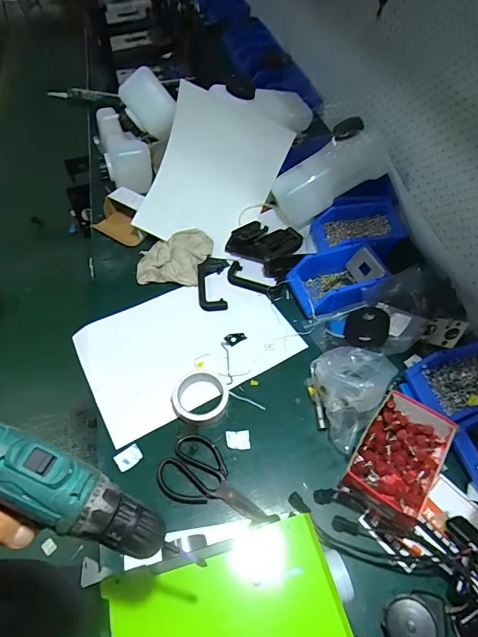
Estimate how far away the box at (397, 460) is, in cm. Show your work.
Opposite edges: (431, 409), (377, 516)
Physical size ≈ 18.5 cm
Apparent size = sqrt((431 - 377)^2 + (516 - 409)^2) = 120 px
Focal length ≈ 400 px
Depth = focal length * physical size / apparent size = 400 * 18.5 / 120 = 61.7 cm
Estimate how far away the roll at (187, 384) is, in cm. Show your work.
Opposite edges: (170, 398), (229, 398)
Physical size ≈ 10.2 cm
Apparent size = 229 - 170 = 59 px
Depth = focal length * physical size / apparent size = 400 * 10.2 / 59 = 69.2 cm
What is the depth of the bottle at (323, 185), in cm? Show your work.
Opposite edges: (278, 210), (384, 141)
Physical size ≈ 29.4 cm
Apparent size = sqrt((384 - 278)^2 + (210 - 141)^2) = 126 px
Depth = focal length * physical size / apparent size = 400 * 29.4 / 126 = 93.3 cm
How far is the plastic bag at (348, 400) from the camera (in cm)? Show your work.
Opposite edges: (383, 354), (332, 442)
Physical size ≈ 17.0 cm
Apparent size = sqrt((383 - 332)^2 + (442 - 354)^2) = 102 px
Depth = focal length * physical size / apparent size = 400 * 17.0 / 102 = 66.7 cm
